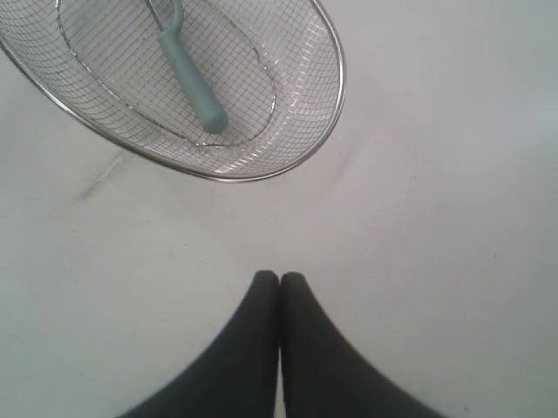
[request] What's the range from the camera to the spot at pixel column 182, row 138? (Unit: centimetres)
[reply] Roughly 38.0cm from the viewpoint.
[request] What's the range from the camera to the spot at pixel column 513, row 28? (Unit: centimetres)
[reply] Roughly 50.3cm from the viewpoint.
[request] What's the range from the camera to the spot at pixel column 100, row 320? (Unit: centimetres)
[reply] Roughly 33.4cm from the viewpoint.
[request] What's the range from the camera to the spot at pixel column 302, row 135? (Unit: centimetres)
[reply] Roughly 36.5cm from the viewpoint.
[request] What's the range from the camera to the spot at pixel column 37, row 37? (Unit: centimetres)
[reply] Roughly 36.5cm from the viewpoint.
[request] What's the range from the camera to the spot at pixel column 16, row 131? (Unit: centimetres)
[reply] Roughly 34.9cm from the viewpoint.
